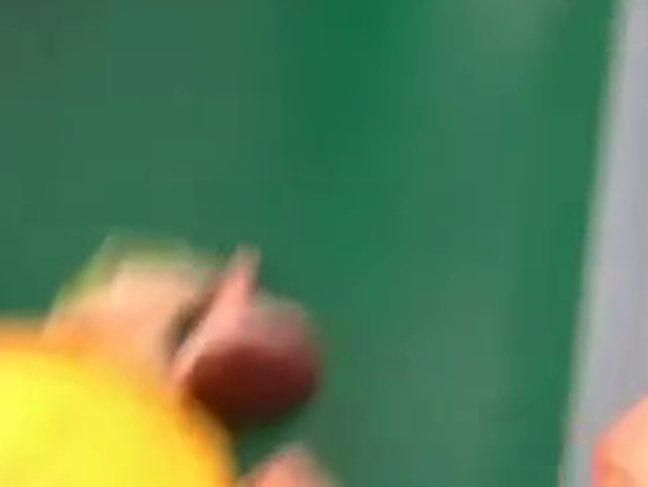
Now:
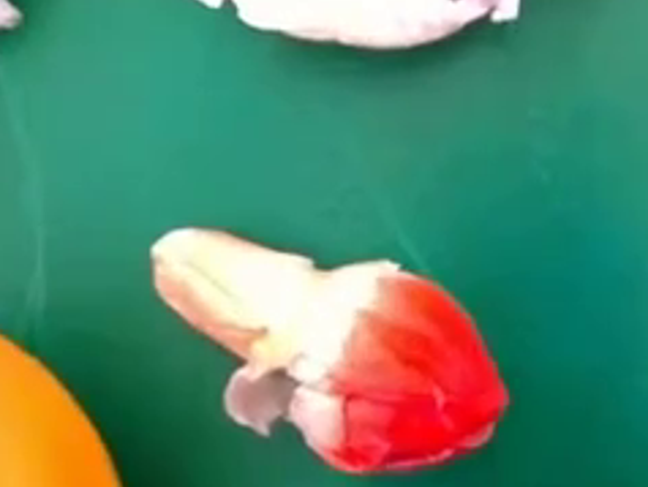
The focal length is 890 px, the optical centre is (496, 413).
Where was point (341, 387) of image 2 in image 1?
out of view
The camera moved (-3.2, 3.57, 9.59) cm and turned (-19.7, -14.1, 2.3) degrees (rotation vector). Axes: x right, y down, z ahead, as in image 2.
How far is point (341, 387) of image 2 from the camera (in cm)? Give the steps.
Same point in image 1: out of view, so can't triangulate
Estimated depth ≈ 8.9 cm
